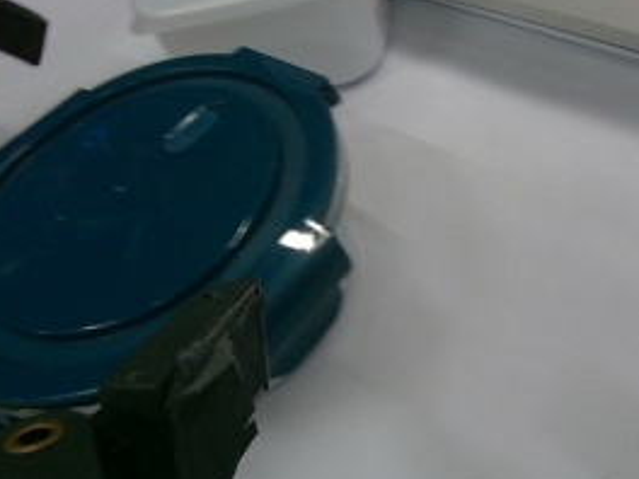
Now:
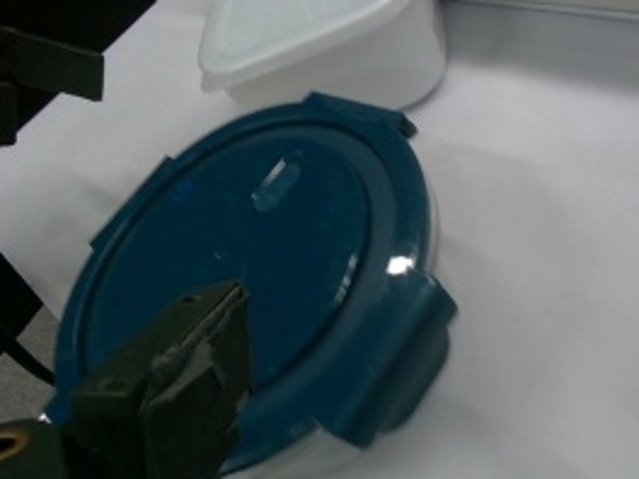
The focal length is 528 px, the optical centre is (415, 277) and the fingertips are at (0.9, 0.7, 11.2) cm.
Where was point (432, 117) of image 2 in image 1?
[363, 98]
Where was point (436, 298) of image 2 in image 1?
[331, 252]
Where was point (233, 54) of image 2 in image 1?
[169, 0]
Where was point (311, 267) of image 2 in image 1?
[212, 209]
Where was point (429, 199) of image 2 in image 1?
[340, 161]
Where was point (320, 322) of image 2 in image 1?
[214, 262]
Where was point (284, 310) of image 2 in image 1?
[176, 245]
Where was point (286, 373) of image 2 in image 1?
[171, 306]
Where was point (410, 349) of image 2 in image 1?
[299, 296]
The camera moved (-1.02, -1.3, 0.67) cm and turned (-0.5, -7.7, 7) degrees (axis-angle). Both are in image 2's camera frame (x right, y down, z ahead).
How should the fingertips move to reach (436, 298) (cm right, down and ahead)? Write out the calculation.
Match in image 1: (331, 252)
Lens distortion: small
Without the rotation = (331, 252) rotated by (0.5, 7.7, -7) degrees = (400, 254)
Parallax in y = 254 − 298 = -44 px
Pixels from centre = 254 − 277 = -23 px
Depth = (focal length × move down − pixels from centre × move ahead) / parallax = (528 × (-1.3) − (-23) × 0.67) / (-44) = (-686.4 − (-15.41)) / (-44) = -670.99 / (-44) = 15.2 cm
Right of the camera = (x − centre x) × depth / focal length = (436 − 415) × 15.2 / 528 = 0.6 cm
Down from the camera = (y − centre y) × depth / focal length = (298 − 277) × 15.2 / 528 = 0.6 cm
Offset = (right, down, depth) − fingertips = (0.6, 0.6, 15.2) − (0.9, 0.7, 11.2) = (-0.3, -0.1, 4.0) cm
Is that point where the fingertips would close? no
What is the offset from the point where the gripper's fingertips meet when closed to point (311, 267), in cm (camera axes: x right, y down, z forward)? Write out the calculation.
Match in image 1: (212, 209)
Lens distortion: small
Without the rotation = (212, 209) rotated by (0.5, 7.7, -7) degrees = (283, 227)
Parallax in y = 227 − 267 = -40 px
Pixels from centre = 227 − 277 = -50 px
Depth = (focal length × move down − pixels from centre × move ahead) / parallax = (528 × (-1.3) − (-50) × 0.67) / (-40) = (-686.4 − (-33.5)) / (-40) = -652.9 / (-40) = 16.3 cm
Right of the camera = (x − centre x) × depth / focal length = (311 − 415) × 16.3 / 528 = -3.2 cm
Down from the camera = (y − centre y) × depth / focal length = (267 − 277) × 16.3 / 528 = -0.3 cm
Offset = (right, down, depth) − fingertips = (-3.2, -0.3, 16.3) − (0.9, 0.7, 11.2) = (-4.1, -1.0, 5.1) cm
Is that point where the fingertips would close? no
